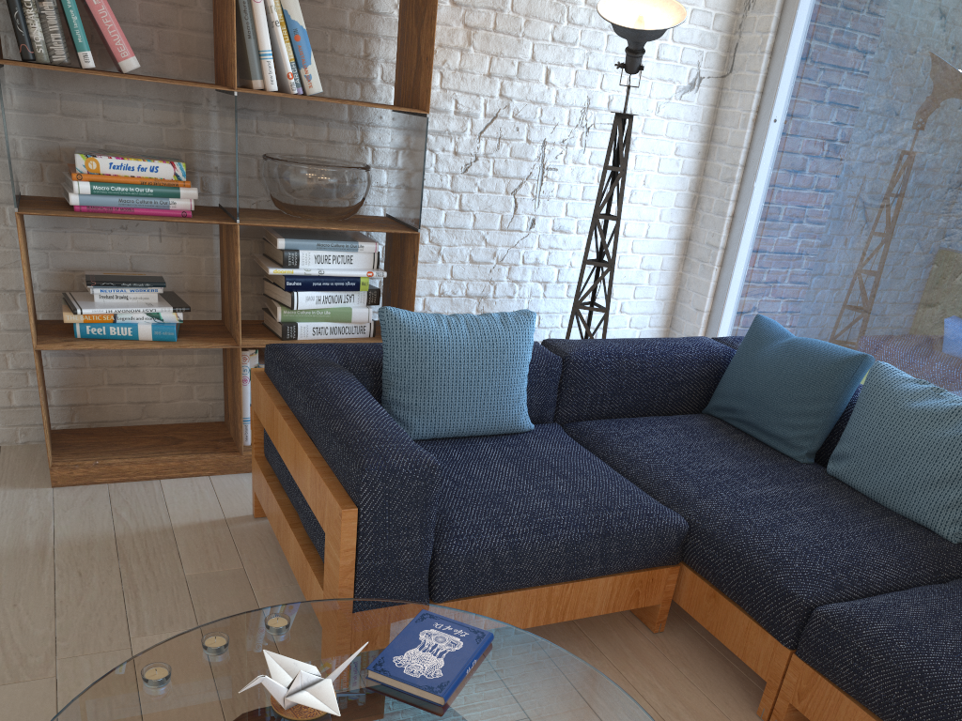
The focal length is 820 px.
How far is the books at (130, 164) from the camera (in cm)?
272.4
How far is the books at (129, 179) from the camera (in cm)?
273.9
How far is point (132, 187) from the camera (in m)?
2.718
